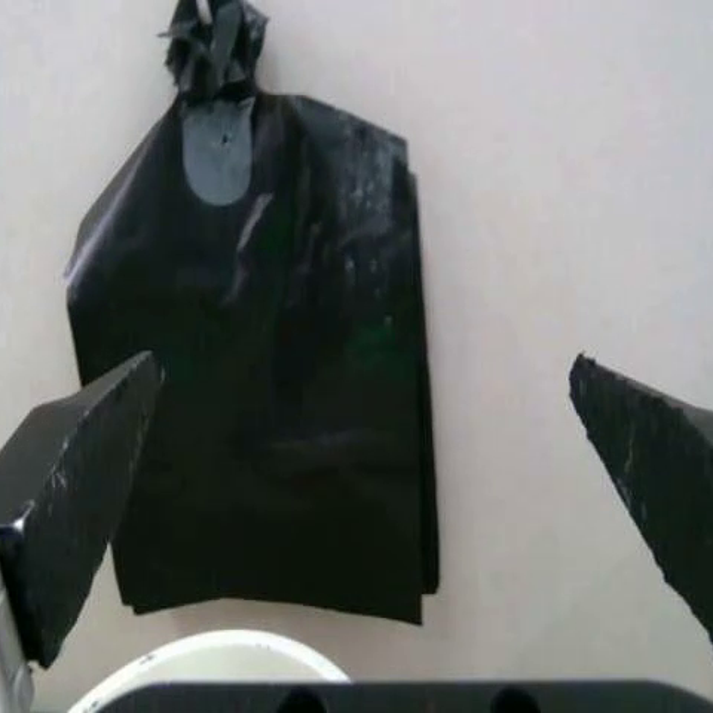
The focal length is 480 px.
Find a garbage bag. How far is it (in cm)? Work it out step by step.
Location: (247, 251)
Edge pixels: (71, 324), (422, 303)
Span in pixels = √((422 − 71)² + (324 − 303)²) = 352 px
Real span ≈ 30.6 cm
Distance = focal length × real span ÷ span in pixels = 480 × 30.6 ÷ 352 = 41.7 cm
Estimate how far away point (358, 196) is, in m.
0.38
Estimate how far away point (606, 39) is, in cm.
36.0
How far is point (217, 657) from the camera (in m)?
0.37
